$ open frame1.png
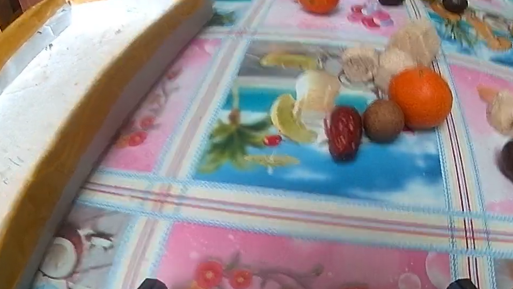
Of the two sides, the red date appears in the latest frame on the right.
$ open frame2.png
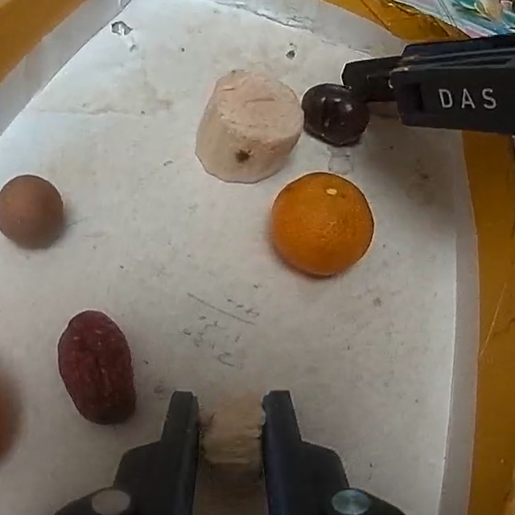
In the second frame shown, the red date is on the left.
